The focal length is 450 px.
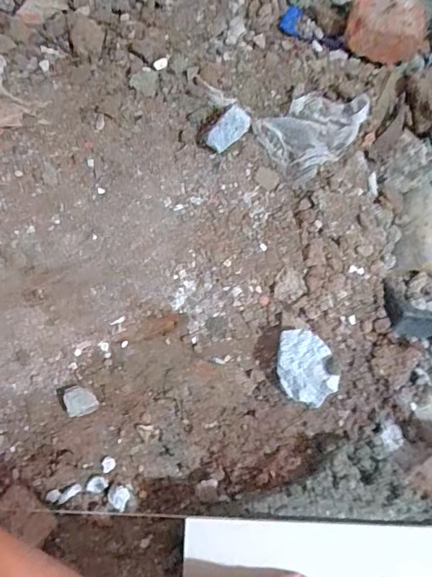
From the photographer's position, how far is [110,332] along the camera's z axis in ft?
1.573

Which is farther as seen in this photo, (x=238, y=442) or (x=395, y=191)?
(x=395, y=191)

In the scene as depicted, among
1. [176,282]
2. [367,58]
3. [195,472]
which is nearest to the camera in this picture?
[195,472]

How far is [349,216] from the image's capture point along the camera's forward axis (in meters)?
0.489

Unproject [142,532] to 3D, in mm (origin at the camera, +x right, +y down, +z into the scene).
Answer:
(-67, 222, 412)

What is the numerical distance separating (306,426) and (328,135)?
322 millimetres

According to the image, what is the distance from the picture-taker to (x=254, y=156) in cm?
51.9

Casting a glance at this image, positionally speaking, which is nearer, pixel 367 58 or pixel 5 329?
pixel 5 329

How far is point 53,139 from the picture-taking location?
20.68 inches

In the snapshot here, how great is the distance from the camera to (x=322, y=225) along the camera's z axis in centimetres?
48.9

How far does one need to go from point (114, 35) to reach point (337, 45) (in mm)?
281

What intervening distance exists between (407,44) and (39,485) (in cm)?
62.1

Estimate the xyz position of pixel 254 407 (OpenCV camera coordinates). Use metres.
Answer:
(0.039, 0.120, 0.454)

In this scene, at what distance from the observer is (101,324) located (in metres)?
0.483

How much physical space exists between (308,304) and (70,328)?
25.4 cm

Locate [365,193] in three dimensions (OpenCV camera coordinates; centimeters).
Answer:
(16.6, -10.6, 50.4)

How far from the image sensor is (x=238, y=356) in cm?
47.5

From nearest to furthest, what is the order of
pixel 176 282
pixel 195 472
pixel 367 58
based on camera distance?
pixel 195 472, pixel 176 282, pixel 367 58

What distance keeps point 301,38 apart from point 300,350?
0.396m

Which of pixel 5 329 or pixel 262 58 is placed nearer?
pixel 5 329

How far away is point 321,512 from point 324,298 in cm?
20.8

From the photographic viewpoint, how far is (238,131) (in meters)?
0.501

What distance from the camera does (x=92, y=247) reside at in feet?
1.668
